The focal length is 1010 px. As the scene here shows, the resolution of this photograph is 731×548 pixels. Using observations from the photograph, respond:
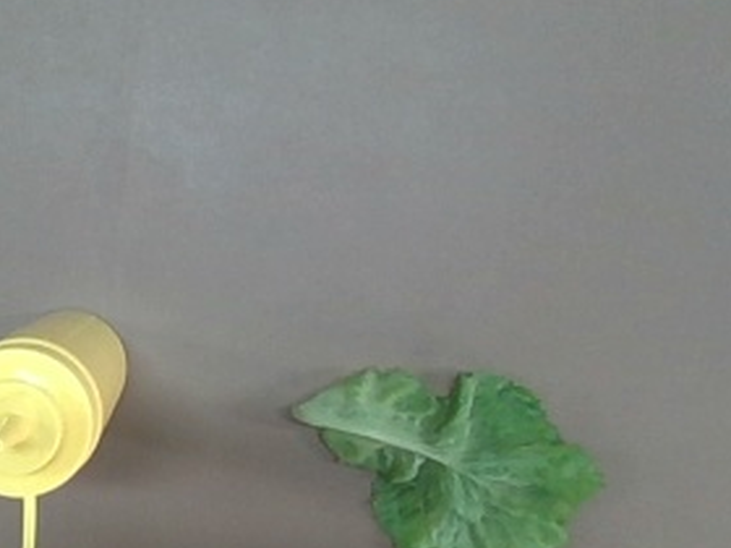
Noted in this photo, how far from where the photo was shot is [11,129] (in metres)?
0.54

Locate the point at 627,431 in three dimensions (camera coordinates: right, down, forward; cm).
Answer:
(14.6, 9.0, 59.4)

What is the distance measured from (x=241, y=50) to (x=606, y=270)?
0.773ft

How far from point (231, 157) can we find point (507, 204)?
0.15 metres

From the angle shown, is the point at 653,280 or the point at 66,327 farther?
the point at 653,280

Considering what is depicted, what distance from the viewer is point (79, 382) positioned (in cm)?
39.3

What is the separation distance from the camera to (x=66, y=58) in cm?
53.8

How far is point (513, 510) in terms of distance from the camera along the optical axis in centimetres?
57.3

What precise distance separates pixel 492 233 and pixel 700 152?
12.3cm

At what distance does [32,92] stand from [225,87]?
105mm

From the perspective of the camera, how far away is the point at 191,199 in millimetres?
552

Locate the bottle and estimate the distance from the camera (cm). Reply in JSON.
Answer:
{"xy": [35, 405], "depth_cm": 38.4}

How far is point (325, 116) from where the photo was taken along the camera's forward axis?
56.1 cm

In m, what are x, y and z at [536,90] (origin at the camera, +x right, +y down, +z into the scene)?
(0.091, -0.100, 0.578)

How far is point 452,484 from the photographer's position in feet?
1.85

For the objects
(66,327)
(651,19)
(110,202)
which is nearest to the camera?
(66,327)

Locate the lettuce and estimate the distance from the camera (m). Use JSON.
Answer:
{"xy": [468, 471], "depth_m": 0.563}

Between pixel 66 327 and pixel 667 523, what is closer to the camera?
pixel 66 327

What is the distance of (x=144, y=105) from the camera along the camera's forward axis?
21.49 inches
